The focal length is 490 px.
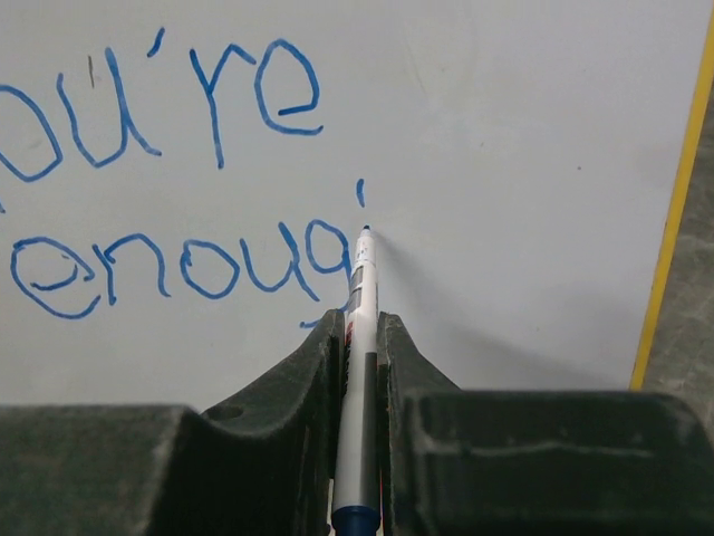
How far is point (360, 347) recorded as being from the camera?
0.435 ft

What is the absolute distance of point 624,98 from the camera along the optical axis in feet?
0.613

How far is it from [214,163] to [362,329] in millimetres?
108

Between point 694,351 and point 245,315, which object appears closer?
point 245,315

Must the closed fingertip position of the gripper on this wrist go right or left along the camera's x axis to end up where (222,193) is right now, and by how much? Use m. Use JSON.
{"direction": "left", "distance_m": 0.060}

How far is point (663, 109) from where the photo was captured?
0.188 meters

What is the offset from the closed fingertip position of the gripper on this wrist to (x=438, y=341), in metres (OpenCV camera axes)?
(0.038, 0.018, 0.091)

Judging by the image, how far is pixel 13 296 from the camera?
0.233 meters

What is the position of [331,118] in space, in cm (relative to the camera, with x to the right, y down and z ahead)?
(-1.0, -6.0, 19.5)

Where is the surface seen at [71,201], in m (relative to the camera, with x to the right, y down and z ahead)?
(-0.122, -0.029, 0.214)

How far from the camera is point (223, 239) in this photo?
0.220 m

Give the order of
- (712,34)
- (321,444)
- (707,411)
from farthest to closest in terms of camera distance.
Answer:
1. (707,411)
2. (712,34)
3. (321,444)

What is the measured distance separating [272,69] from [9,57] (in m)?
0.099

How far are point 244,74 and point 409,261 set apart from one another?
104 millimetres

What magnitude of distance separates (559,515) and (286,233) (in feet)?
0.642

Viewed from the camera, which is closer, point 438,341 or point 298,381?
point 298,381

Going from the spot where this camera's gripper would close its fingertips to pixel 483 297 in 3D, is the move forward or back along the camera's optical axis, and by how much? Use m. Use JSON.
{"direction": "forward", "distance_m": 0.079}

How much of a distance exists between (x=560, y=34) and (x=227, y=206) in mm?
151

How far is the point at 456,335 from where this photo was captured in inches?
9.39

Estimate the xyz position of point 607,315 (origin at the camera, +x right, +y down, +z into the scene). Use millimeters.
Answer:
(124, 23, 231)

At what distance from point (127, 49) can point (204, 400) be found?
0.551 ft

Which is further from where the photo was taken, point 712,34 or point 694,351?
point 694,351

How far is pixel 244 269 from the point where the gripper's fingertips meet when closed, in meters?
0.096

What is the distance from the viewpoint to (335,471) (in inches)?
3.93

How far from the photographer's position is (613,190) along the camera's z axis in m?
0.203

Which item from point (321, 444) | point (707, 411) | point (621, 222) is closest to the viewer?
point (321, 444)

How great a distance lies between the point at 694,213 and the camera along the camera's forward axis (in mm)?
382
